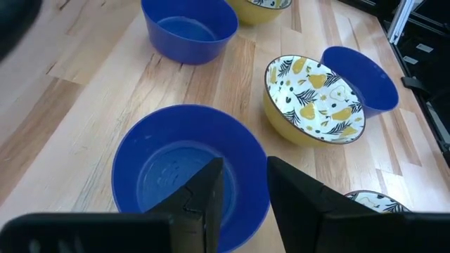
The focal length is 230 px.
### Which way should the end effector shift to line up with the patterned bowl at (x=313, y=108), left or right?
Right.

### if the hand moves 20 centimetres straight ahead, does it still fall short of the blue bowl at (x=193, y=25)
(Y/N)
Y.

### Right or left: which way to slide the gripper toward the blue bowl at (x=193, y=25)?
Left.

